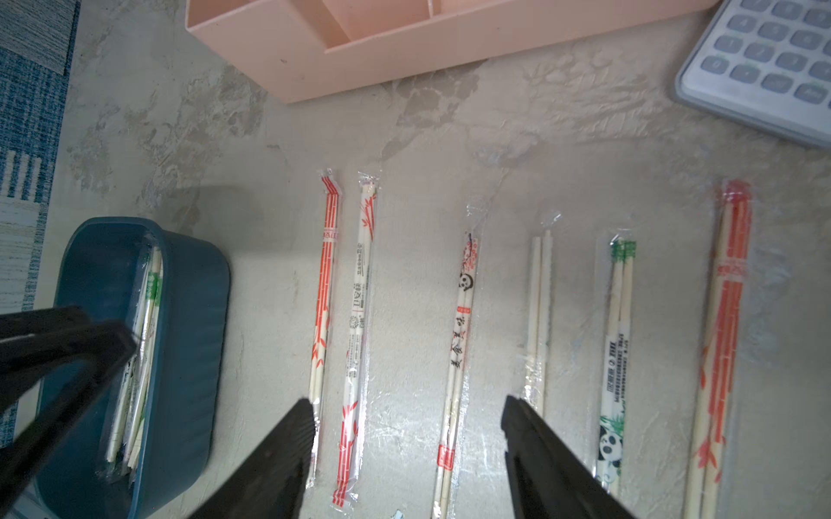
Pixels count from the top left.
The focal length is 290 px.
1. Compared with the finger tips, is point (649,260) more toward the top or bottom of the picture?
top
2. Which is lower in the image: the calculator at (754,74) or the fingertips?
the fingertips
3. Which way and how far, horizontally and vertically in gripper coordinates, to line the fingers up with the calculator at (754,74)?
right 18.1 cm and up 10.0 cm
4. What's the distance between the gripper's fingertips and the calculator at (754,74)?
23.7 cm
